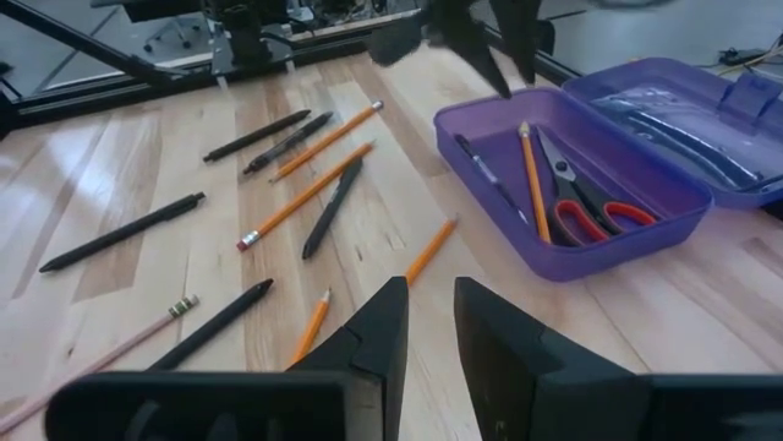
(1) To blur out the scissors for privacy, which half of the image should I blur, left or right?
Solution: right
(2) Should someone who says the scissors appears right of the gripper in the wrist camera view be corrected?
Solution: no
